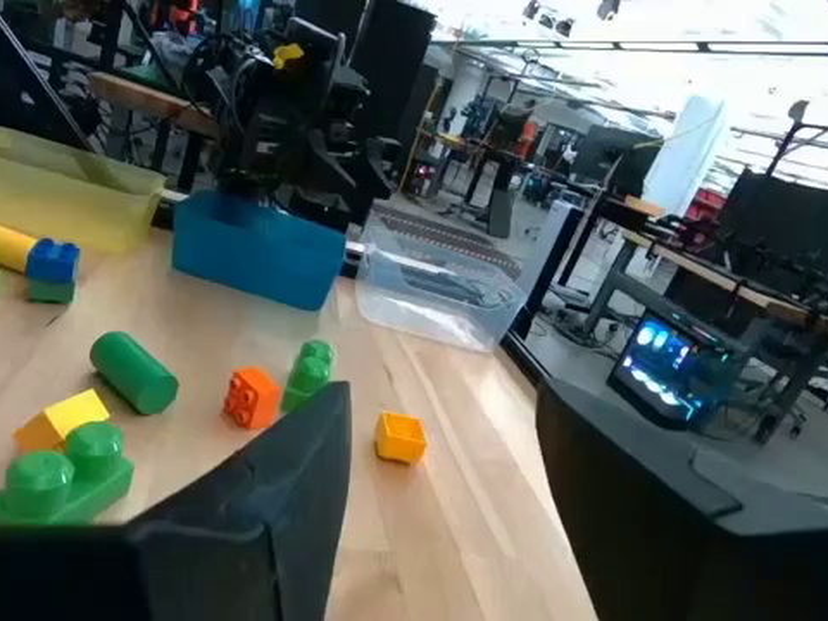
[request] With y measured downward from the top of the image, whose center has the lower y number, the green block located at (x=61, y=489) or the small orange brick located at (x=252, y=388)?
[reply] The small orange brick
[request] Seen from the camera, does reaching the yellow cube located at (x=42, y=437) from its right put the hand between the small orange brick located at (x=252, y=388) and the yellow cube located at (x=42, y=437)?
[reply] Yes
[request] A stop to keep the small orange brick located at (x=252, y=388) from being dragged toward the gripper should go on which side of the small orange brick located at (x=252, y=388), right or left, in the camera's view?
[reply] Right
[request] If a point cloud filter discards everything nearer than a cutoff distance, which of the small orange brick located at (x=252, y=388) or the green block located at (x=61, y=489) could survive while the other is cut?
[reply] The small orange brick
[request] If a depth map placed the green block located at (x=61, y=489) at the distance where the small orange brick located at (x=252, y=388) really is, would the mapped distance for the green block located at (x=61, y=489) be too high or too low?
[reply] Too high
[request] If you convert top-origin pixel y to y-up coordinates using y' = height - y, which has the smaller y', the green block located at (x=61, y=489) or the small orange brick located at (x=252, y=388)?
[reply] The green block
